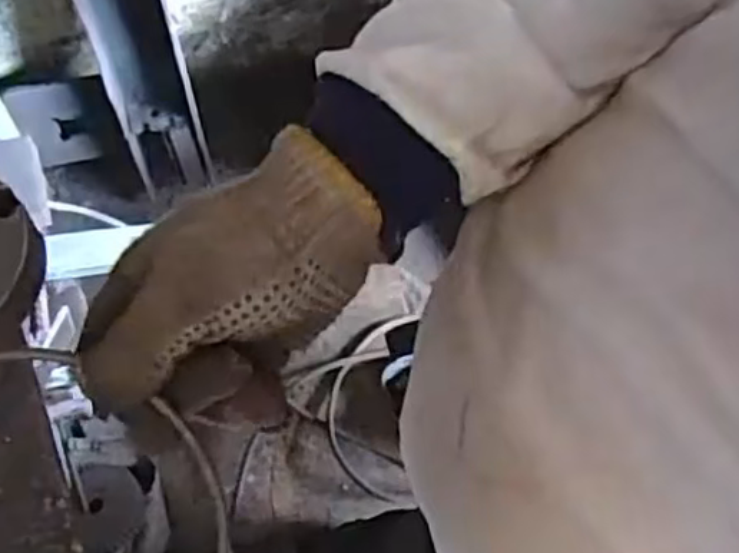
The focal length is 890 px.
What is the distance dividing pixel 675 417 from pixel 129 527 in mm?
982

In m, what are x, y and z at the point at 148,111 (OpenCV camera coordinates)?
(-0.297, -0.218, 1.176)

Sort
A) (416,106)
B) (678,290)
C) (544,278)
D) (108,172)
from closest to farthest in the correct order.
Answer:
(678,290) < (544,278) < (416,106) < (108,172)

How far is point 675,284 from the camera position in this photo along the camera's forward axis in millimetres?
257

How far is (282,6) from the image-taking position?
125.6 cm

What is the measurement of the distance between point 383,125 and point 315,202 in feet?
0.14

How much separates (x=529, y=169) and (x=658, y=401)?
0.14m

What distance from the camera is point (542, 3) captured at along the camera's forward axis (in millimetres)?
336

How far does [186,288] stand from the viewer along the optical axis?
311mm

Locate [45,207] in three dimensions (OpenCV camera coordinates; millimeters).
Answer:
(-391, -83, 1038)

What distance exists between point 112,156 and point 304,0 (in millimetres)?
346

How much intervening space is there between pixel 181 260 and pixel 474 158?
117 mm

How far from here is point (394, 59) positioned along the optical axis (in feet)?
1.08

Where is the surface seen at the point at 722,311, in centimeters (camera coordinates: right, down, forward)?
(9.1, 1.0, 24.3)

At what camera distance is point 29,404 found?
0.36 meters

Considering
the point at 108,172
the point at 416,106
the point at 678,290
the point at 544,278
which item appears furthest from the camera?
the point at 108,172

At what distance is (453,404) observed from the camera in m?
0.33

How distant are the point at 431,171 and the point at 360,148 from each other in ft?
0.10

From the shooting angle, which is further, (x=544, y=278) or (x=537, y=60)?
(x=537, y=60)

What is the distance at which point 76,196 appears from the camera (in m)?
1.33

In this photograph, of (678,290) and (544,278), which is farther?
(544,278)

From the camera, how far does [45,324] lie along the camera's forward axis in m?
1.10

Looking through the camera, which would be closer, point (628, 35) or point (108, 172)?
point (628, 35)
